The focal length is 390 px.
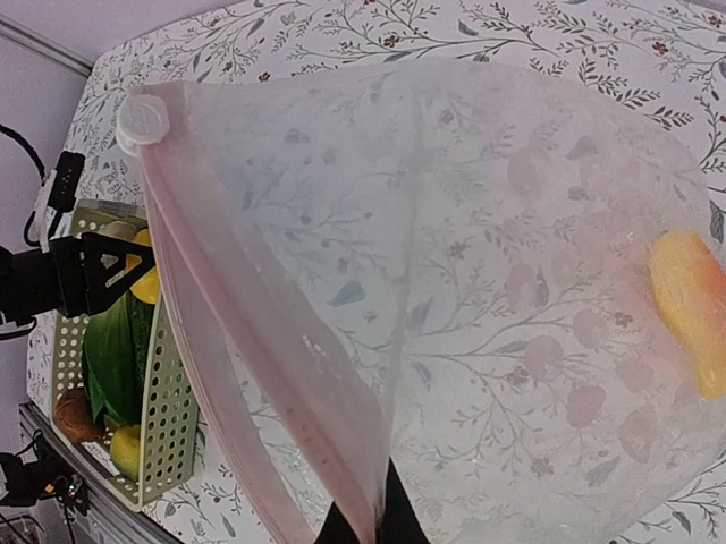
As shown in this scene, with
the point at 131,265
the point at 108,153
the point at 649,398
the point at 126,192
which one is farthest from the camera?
the point at 108,153

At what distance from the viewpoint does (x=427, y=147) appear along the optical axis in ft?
1.007

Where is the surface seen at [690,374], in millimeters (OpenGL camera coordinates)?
(245, -79, -212)

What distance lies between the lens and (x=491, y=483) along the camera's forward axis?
25.7 centimetres

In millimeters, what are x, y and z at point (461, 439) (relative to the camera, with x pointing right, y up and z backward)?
(73, -129, -271)

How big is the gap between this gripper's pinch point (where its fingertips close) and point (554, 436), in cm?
21.9

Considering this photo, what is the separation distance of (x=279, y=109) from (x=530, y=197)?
0.254 meters

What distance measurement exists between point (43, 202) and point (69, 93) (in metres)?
0.568

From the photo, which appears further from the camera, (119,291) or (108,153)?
(108,153)

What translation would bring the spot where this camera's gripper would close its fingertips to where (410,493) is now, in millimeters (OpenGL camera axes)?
(35, -130, -185)

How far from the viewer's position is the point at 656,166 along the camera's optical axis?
0.237 metres

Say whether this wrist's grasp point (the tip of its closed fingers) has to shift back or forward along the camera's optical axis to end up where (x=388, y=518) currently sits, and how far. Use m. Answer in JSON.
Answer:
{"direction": "back", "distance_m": 0.030}

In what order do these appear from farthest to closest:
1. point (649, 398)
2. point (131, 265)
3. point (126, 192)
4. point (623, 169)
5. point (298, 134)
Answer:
point (126, 192) → point (298, 134) → point (131, 265) → point (623, 169) → point (649, 398)

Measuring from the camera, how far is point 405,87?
320 millimetres

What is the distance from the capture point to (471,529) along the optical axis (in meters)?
0.257

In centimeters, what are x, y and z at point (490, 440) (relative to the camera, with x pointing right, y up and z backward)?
(9.5, -12.9, -26.3)

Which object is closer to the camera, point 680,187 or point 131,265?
point 680,187

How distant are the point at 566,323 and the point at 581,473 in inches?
4.65

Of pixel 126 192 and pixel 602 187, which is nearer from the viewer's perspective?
pixel 602 187

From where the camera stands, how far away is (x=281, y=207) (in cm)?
33.9

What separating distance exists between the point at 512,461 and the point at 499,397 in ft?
0.176

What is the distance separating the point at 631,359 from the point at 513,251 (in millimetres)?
124

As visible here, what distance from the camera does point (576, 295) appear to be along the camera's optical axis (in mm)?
253

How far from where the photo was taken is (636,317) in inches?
9.23

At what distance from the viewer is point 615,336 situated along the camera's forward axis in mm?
239

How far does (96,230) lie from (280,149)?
26.2 centimetres

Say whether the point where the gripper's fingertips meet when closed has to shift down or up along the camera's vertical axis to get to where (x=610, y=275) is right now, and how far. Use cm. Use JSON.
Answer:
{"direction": "up", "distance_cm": 4.8}
